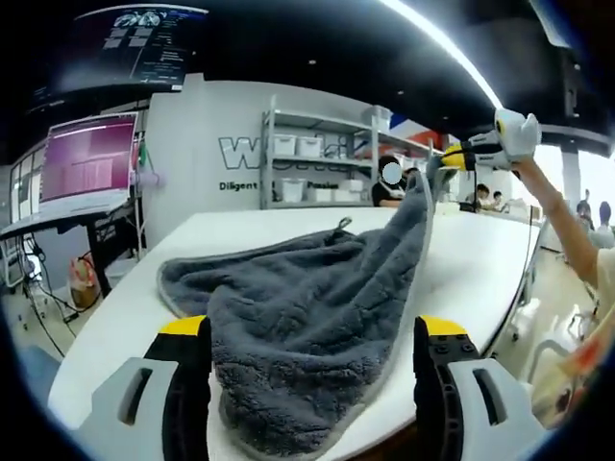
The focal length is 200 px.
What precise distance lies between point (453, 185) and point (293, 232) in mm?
5032

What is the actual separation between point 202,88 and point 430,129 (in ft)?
16.178

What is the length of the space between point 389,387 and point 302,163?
306.8 cm

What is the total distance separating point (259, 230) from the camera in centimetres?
61.9

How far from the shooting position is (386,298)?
6.15 inches

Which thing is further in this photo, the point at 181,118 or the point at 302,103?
the point at 302,103

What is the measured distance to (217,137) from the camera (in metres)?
2.374

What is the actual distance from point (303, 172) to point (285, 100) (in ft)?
3.927

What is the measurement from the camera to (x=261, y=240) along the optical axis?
1.672 feet

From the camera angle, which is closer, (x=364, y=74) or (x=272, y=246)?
(x=272, y=246)

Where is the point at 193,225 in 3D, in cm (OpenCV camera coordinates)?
(-46.6, -1.9, 71.9)

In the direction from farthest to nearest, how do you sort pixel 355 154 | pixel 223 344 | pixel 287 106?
pixel 355 154 > pixel 287 106 > pixel 223 344

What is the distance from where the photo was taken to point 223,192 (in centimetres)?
258.8

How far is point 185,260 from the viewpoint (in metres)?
0.258

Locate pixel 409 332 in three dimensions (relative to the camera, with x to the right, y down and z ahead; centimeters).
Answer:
(10.0, 10.4, 17.0)

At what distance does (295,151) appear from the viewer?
7.858 feet

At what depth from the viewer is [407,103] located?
2.993 m
